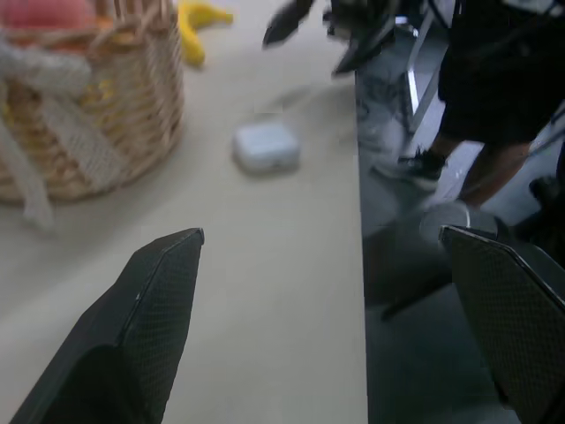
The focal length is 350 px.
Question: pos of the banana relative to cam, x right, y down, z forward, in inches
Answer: [-4.3, -10.0, 17.3]

